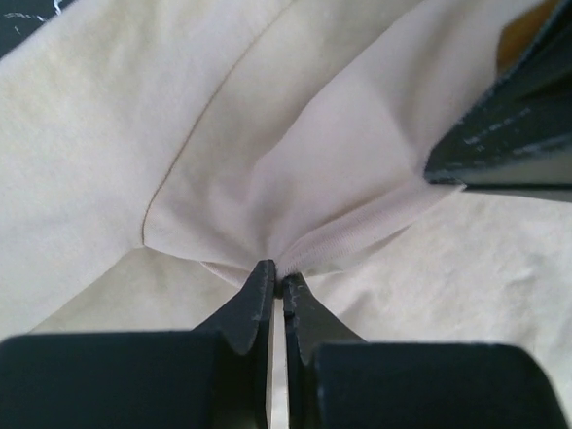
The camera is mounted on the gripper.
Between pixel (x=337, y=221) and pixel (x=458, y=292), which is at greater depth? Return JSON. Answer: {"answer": "pixel (x=458, y=292)"}
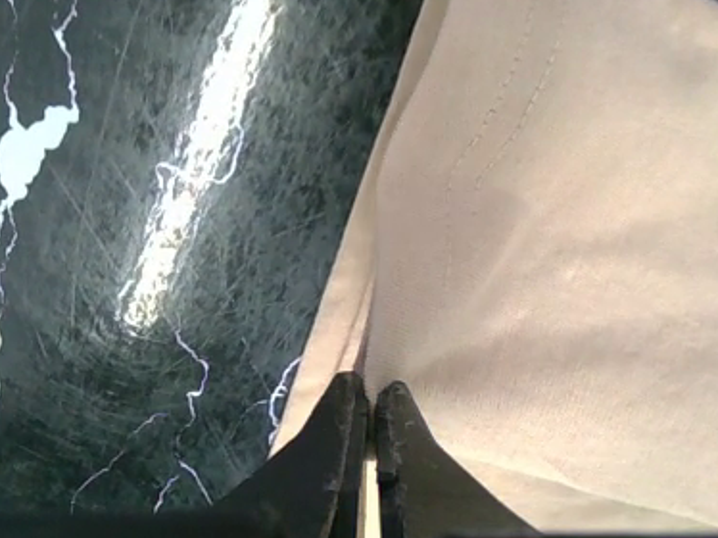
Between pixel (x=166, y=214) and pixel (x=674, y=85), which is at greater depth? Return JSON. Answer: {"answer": "pixel (x=166, y=214)"}
